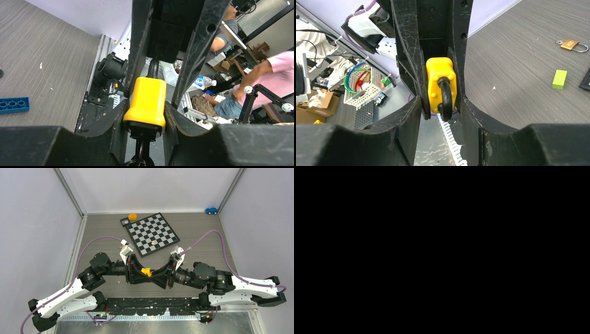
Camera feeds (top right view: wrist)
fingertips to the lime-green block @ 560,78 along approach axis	7.6 in.
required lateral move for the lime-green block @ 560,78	Right.
